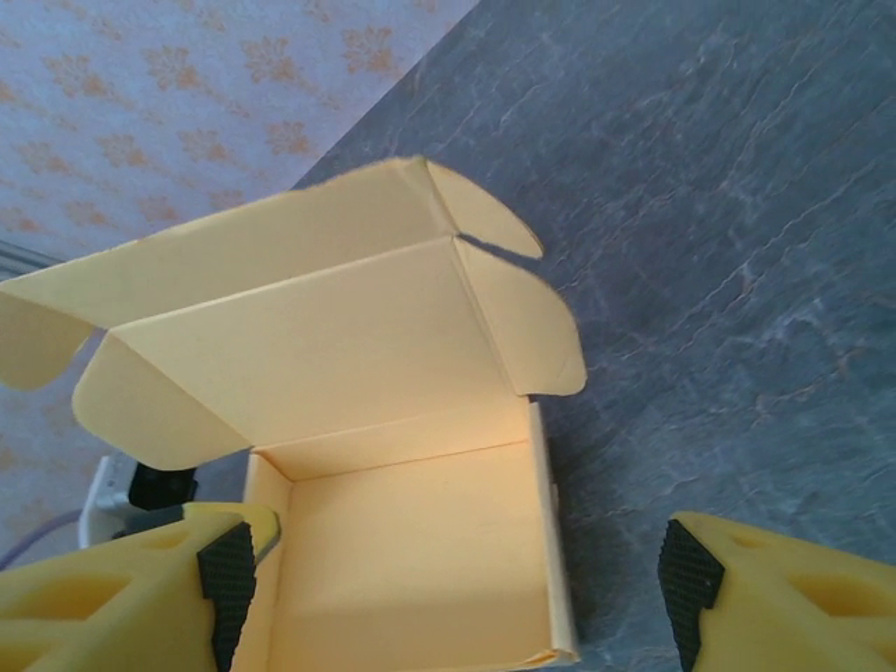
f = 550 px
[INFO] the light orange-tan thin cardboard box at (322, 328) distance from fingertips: 13cm.
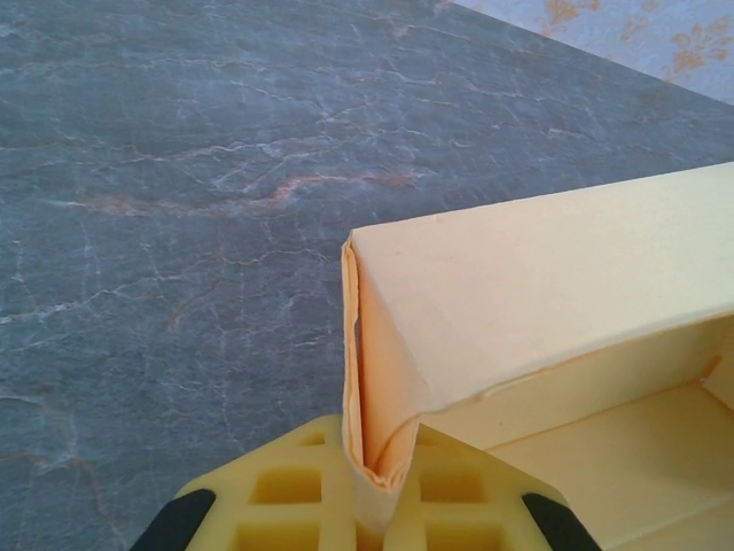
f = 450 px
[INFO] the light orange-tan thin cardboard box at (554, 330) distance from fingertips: 5cm.
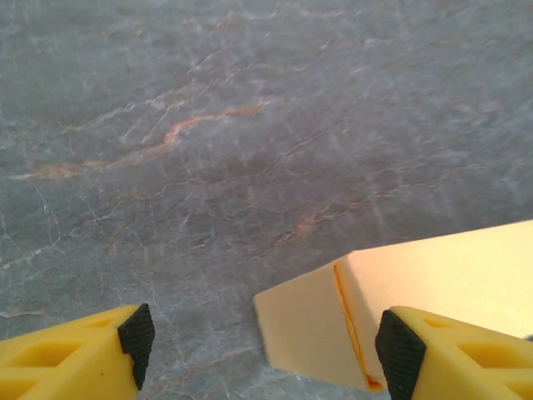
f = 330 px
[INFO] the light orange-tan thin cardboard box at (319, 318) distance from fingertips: 5cm.
